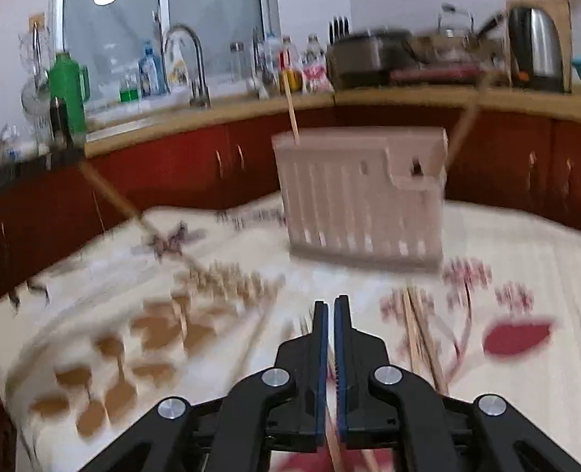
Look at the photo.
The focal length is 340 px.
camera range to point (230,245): 482 mm
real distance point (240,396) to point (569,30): 1235 mm
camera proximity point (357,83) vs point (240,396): point (240,396)
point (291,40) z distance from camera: 1310 mm
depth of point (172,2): 1271 mm
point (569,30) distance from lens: 617 mm
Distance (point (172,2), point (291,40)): 656 mm
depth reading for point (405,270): 342 mm
